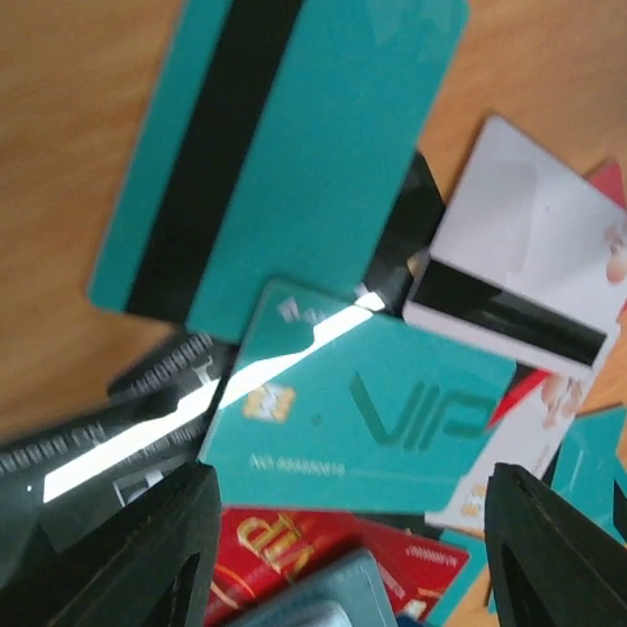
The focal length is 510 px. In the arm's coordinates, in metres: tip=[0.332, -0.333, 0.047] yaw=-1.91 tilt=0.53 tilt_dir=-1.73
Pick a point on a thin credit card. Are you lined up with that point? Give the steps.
Thin credit card: at (290, 105)
Spot straight below the gripper: (288, 414)
Offset right in the image ≈ 0.003 m
Offset up in the image ≈ 0.068 m
Image right, in the arm's axes = (cos(yaw), sin(yaw)) = (cos(-1.91), sin(-1.91)) = (-0.333, -0.943)
Image up, in the arm's axes = (-sin(yaw), cos(yaw)) = (0.943, -0.333)
Move = offset right × image right + offset up × image up = 0.003 × (-0.333, -0.943) + 0.068 × (0.943, -0.333) = (0.063, -0.025) m
Target = tip + move = (0.332, -0.333) + (0.063, -0.025) = (0.395, -0.358) m
Distance to move = √(0.063² + (-0.025)²) = 0.068 m
Lined up (within 0.02 m)? 0.068 ≥ 0.02, so no
